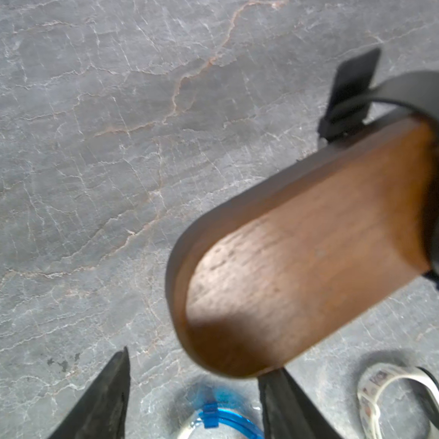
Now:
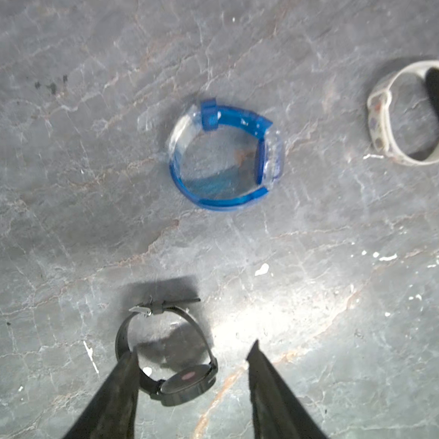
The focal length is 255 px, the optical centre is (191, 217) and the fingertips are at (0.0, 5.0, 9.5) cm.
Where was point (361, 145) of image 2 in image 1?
[356, 436]
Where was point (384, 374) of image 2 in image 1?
out of view
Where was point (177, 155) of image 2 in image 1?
out of view
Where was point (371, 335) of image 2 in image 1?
out of view
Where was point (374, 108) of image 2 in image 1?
[365, 410]
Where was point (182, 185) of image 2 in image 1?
out of view
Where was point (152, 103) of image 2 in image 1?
[157, 385]
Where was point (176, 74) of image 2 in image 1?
[181, 357]
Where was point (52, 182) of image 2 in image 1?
out of view
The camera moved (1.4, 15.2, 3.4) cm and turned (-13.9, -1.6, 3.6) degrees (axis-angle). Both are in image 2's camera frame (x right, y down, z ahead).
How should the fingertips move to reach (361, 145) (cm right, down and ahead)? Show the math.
Match in image 1: (356, 436)
Lens distortion: small, but non-square pixels can throw off triangulation
Estimated depth ~ 19.4 cm
Right of the camera ~ 13.0 cm
Down from the camera ~ -5.1 cm
From the fingertips = (right, down, depth) - fingertips = (13.0, -5.1, 19.4) - (0.0, 5.0, 9.5) = (13.0, -10.1, 9.9) cm
Between the fingers? no
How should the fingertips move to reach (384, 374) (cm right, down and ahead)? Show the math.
Match in image 1: out of view, so can't triangulate
Estimated depth ~ 20.1 cm
Right of the camera ~ 15.3 cm
Down from the camera ~ 11.6 cm
From the fingertips = (right, down, depth) - fingertips = (15.3, 11.6, 20.1) - (0.0, 5.0, 9.5) = (15.3, 6.6, 10.6) cm
Between the fingers? no
